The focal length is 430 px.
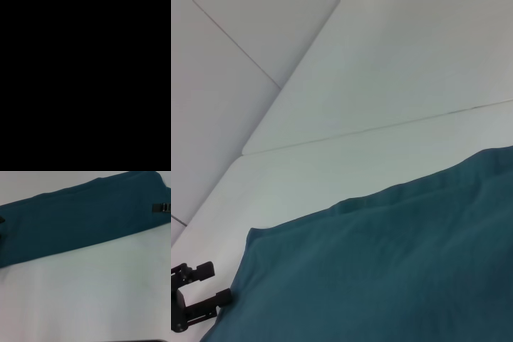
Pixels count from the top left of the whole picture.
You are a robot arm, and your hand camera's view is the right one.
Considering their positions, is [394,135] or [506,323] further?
[394,135]

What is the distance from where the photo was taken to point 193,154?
35.60 inches

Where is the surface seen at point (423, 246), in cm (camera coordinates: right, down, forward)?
(7.4, 6.9, 39.0)

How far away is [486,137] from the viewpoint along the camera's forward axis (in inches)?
17.11

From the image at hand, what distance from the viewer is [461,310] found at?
1.063 ft

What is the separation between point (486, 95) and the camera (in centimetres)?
48.0

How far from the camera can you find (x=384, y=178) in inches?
19.98

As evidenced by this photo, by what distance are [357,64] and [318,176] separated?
0.911 ft

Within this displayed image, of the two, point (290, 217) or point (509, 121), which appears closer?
point (509, 121)

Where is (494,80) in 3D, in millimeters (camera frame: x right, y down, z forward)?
(171, -102, 487)

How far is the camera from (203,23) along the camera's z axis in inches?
37.49

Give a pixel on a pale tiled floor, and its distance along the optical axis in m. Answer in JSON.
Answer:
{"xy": [176, 107], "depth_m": 0.894}

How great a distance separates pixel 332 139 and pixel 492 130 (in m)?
0.290

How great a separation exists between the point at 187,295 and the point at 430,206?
0.440 meters

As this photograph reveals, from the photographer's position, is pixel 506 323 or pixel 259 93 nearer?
pixel 506 323

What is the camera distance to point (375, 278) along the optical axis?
0.405m

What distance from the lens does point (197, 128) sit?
3.003 ft

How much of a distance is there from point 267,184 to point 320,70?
0.317m
